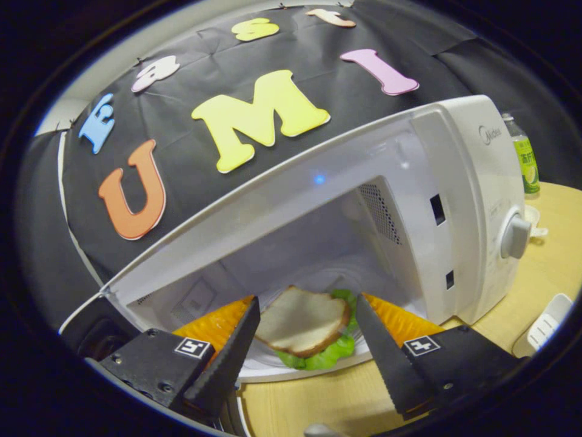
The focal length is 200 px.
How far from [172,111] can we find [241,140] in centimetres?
29.9

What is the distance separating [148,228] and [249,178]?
38.0 cm

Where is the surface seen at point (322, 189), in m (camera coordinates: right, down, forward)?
(0.016, -0.018, 0.101)

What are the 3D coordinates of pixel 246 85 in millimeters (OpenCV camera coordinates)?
(-150, -482, 474)

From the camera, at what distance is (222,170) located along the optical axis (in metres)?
0.496

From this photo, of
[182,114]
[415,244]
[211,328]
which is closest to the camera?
[211,328]

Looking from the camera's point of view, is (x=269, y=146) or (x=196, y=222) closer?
(x=196, y=222)

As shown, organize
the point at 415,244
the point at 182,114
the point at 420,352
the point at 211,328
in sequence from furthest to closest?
the point at 182,114, the point at 415,244, the point at 211,328, the point at 420,352

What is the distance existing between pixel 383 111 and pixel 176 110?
657 mm

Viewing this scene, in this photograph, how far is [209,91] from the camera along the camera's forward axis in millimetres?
464

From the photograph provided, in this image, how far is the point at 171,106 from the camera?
45.2 centimetres

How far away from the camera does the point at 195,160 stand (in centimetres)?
48.8

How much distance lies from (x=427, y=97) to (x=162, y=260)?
85.0 centimetres

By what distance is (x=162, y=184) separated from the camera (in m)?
0.488

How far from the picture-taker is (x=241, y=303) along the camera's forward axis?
127 mm

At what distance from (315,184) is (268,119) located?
499 mm

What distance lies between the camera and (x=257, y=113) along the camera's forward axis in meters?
0.488

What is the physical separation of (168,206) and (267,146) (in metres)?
0.349

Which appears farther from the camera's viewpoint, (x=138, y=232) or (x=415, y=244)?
(x=138, y=232)

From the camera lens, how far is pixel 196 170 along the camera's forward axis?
491 millimetres

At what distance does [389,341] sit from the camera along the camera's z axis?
7.0 centimetres

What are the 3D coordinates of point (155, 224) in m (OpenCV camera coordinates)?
(-0.427, 0.019, 0.504)
